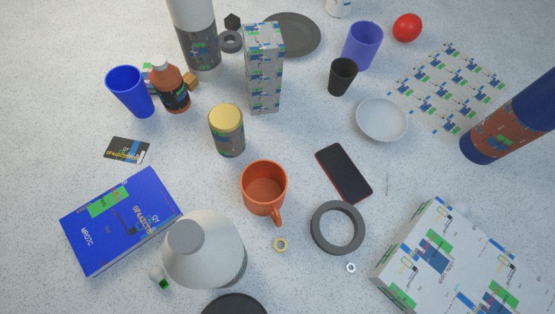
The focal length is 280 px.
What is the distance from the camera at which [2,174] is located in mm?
578

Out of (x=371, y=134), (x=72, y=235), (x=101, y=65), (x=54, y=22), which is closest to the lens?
(x=72, y=235)

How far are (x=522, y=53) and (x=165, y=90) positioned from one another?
38.81 inches

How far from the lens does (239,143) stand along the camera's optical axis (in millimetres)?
575

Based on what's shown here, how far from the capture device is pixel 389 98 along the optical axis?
0.71m

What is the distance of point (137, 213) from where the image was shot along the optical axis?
535mm

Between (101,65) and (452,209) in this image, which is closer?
(452,209)

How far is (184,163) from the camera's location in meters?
0.61

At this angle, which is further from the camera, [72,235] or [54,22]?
[54,22]

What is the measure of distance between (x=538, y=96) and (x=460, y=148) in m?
0.20

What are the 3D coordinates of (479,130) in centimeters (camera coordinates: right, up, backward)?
(43.9, 5.8, -60.5)

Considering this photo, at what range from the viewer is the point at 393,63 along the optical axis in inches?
30.15

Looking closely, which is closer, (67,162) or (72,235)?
(72,235)

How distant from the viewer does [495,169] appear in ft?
2.12

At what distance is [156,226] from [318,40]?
0.61m

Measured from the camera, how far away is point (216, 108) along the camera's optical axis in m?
0.53

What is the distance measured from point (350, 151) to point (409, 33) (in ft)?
1.26

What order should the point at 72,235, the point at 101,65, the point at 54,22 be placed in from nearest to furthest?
the point at 72,235 < the point at 101,65 < the point at 54,22

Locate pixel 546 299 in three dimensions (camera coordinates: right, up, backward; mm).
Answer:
(462, -246, -480)

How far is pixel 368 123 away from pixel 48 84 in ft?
2.57

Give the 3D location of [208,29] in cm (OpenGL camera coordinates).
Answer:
(-14.3, 26.5, -57.7)

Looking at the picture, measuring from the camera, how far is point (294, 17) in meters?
0.81

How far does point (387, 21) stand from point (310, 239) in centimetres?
69.0
